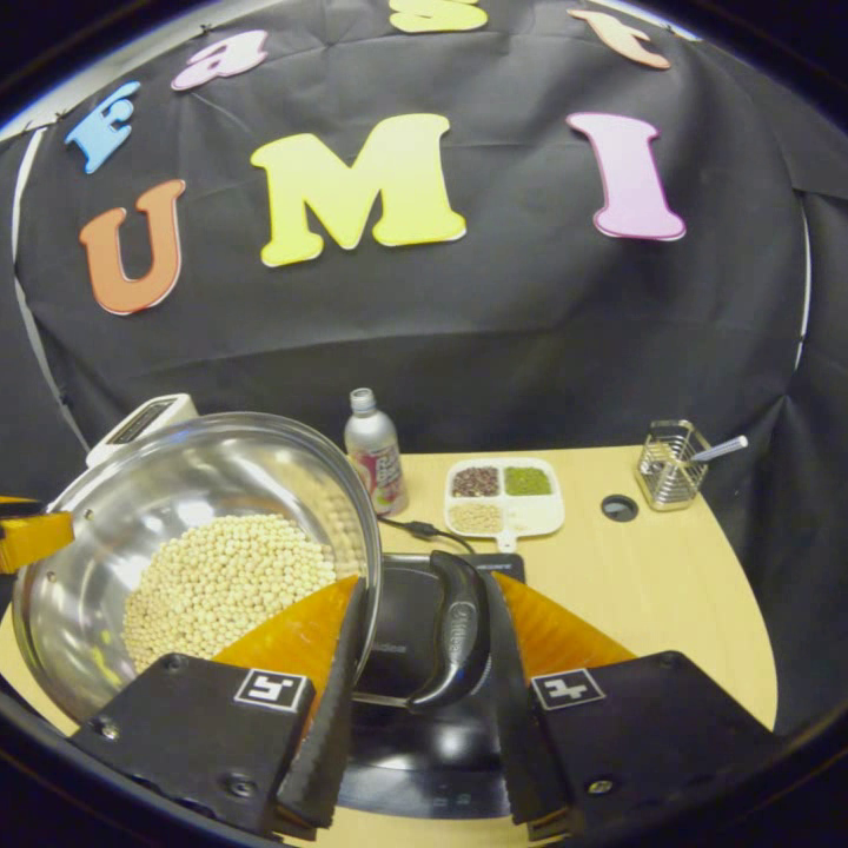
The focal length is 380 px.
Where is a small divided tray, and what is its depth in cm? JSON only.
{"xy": [532, 514], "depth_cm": 46.6}
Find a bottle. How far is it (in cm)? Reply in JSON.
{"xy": [370, 425], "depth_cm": 44.7}
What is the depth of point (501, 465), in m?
0.565
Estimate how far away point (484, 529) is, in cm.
45.5
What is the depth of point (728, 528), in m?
0.770
